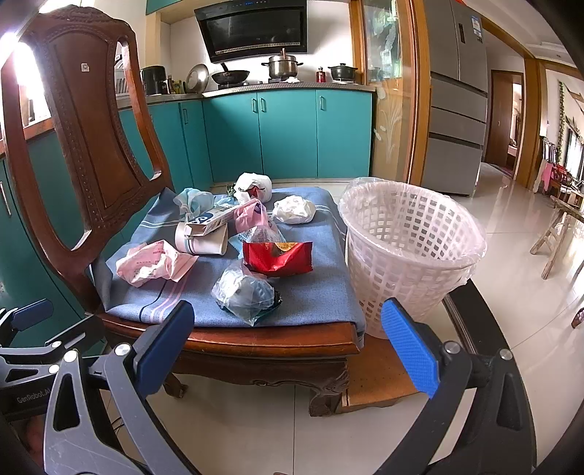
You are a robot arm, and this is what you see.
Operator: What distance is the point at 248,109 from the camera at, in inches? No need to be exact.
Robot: 56 inches, roughly.
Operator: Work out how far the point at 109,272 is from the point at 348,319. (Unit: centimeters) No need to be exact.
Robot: Roughly 37 centimeters in a straight line.
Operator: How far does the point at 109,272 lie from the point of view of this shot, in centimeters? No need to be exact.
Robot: 28 centimeters.
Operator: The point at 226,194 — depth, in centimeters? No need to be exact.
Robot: That's 55 centimeters.
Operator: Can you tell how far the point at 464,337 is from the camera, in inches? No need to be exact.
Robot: That's 22 inches.
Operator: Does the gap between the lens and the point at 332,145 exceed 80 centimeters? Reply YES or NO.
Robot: YES
